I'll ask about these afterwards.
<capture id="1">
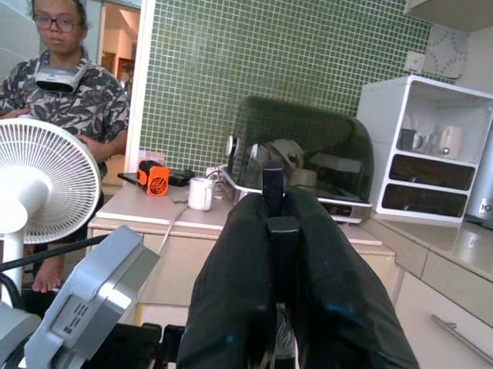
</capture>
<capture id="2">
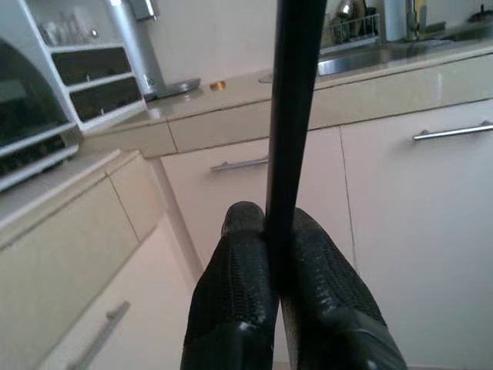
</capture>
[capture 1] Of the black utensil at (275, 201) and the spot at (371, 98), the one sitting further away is the spot at (371, 98).
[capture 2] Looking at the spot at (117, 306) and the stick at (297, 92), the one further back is the spot at (117, 306).
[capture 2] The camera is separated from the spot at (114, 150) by 25.8 inches.
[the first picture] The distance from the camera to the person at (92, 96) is 49.5 inches.
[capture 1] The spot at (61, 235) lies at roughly 32.6 inches from the camera.
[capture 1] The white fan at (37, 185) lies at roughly 29.5 inches from the camera.
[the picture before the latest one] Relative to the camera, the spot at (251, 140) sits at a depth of 32.3 inches.
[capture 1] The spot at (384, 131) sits 35.5 inches from the camera.
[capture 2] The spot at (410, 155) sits 22.3 inches from the camera.
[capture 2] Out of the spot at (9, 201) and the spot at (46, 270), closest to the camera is the spot at (46, 270).
